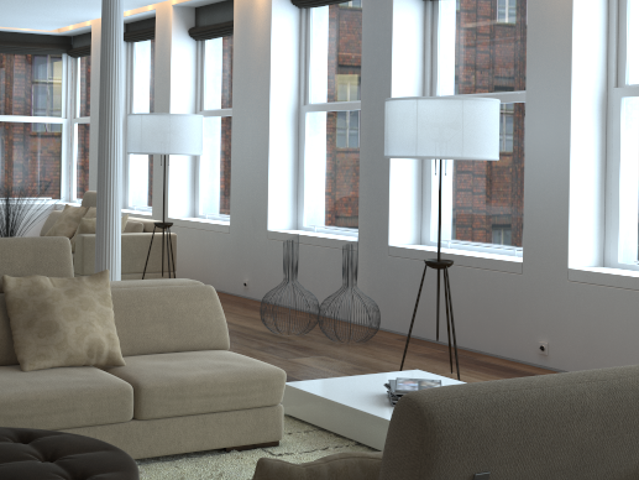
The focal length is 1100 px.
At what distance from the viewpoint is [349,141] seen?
9.72 m

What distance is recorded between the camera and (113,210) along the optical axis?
24.7 feet

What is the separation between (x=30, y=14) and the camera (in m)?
12.5

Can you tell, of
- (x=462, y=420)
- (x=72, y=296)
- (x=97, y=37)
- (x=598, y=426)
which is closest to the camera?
(x=462, y=420)

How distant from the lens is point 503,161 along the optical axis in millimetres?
8176

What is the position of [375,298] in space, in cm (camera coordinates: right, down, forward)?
(44, 46, 893)

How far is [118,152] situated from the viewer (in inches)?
296

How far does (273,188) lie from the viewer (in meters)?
10.2

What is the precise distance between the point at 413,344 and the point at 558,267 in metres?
1.37

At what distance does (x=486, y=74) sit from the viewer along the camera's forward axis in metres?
8.34

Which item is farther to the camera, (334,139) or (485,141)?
(334,139)

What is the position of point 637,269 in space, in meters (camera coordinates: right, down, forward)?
(2.00, 0.17, 7.24)

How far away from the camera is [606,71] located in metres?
7.36

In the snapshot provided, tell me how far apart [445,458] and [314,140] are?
8314mm

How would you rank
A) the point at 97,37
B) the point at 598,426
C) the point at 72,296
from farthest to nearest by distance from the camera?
1. the point at 97,37
2. the point at 72,296
3. the point at 598,426

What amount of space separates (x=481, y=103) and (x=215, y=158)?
18.1 feet

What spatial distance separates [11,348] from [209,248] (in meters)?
6.28

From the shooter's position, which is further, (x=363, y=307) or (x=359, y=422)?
(x=363, y=307)

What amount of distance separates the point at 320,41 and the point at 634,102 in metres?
3.63

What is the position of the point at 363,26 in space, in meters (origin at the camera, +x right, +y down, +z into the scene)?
(0.36, -1.74, 8.94)

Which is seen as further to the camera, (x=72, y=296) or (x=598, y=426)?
(x=72, y=296)

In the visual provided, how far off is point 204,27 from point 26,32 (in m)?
4.00

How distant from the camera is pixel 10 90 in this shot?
1454 cm
